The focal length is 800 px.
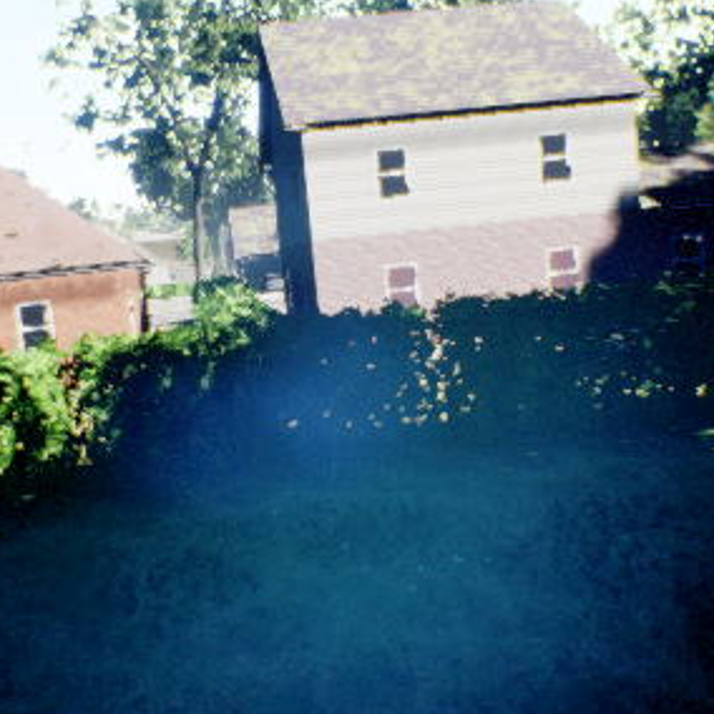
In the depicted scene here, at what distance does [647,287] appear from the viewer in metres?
12.2

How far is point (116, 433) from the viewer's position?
11.0m

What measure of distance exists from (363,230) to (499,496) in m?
15.2

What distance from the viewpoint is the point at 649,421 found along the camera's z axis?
41.0 feet

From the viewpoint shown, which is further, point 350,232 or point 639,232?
point 639,232

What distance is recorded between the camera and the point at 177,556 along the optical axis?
29.0 ft

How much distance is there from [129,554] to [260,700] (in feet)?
11.8

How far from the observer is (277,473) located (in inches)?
470

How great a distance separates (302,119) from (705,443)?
1551 centimetres

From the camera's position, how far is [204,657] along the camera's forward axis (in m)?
6.61

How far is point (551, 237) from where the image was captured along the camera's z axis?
83.4 ft

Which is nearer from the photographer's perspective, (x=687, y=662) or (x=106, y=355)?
(x=687, y=662)

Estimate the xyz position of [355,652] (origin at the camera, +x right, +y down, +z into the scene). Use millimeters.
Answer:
(-49, 2340, 6592)

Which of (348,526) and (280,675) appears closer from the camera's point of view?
(280,675)

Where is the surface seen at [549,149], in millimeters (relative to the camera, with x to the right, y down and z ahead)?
(7022, -7841, 30940)

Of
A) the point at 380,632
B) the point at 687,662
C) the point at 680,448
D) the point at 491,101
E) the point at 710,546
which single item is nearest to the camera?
the point at 687,662

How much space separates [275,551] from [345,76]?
1990 centimetres

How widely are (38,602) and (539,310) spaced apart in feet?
25.6

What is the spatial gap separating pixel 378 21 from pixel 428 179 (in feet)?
25.3

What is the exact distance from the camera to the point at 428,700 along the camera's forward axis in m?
5.88

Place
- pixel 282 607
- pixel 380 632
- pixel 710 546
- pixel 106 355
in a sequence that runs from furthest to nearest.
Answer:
1. pixel 106 355
2. pixel 710 546
3. pixel 282 607
4. pixel 380 632

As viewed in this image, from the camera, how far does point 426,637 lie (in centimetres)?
679

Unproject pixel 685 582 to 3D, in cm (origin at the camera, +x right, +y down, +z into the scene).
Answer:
(281, 195, 759)
